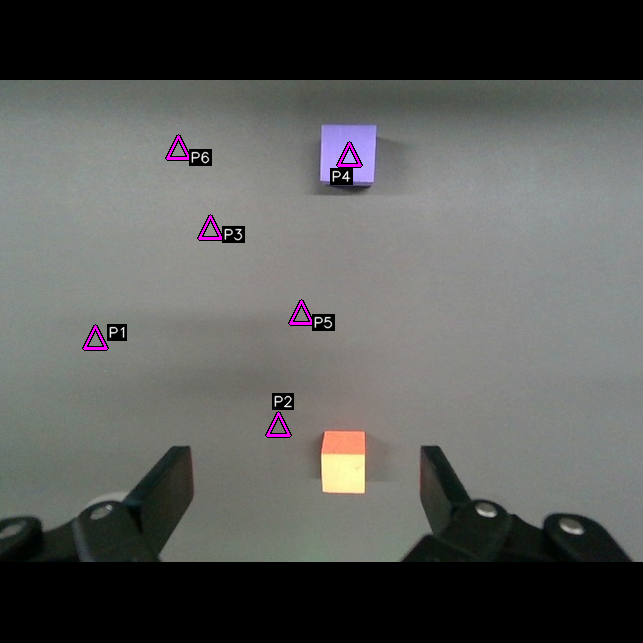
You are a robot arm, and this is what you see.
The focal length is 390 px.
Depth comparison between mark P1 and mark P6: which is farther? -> Mark P1
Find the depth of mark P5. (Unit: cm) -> Approx. 54.6 centimeters
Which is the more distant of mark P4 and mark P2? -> Mark P2
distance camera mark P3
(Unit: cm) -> Approx. 52.6 centimeters
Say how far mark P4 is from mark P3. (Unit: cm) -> Approx. 21.2 centimeters
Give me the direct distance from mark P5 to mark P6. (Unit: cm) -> Approx. 27.0 centimeters
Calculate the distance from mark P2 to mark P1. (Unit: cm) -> Approx. 30.7 centimeters
